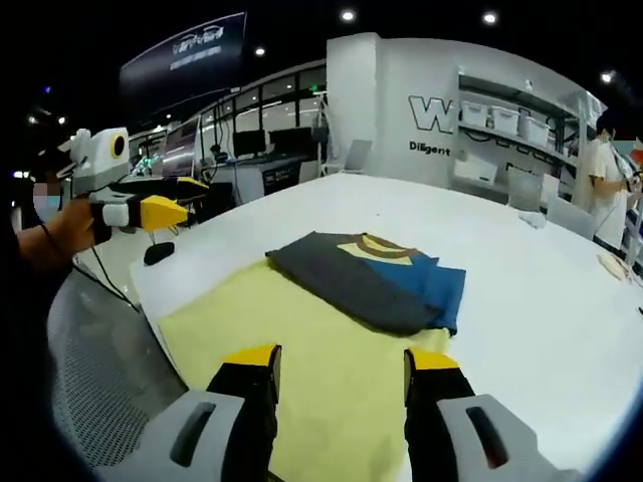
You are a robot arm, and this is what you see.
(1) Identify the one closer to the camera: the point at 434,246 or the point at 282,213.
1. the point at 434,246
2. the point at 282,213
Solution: 1.
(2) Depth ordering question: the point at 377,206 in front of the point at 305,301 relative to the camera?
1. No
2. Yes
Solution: 1.
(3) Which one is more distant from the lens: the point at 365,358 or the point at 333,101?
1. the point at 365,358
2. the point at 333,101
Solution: 2.
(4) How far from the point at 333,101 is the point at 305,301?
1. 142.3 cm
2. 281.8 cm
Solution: 2.
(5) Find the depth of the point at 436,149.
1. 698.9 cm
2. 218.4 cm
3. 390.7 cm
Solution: 2.
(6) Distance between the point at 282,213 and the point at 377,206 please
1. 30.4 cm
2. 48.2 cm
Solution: 1.
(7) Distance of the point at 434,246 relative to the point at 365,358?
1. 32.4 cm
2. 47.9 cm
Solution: 1.
